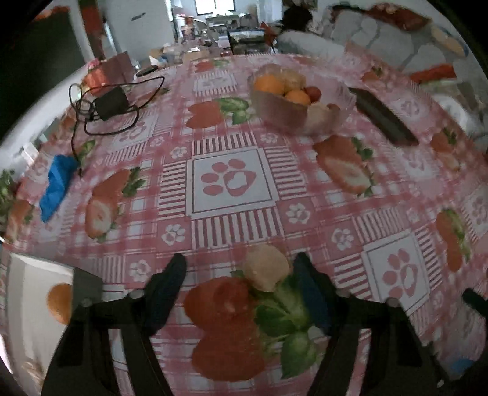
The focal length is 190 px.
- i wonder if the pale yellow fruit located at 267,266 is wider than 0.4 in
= Yes.
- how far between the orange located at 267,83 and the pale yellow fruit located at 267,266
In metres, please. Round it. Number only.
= 0.18
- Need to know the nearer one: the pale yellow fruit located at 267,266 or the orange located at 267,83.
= pale yellow fruit
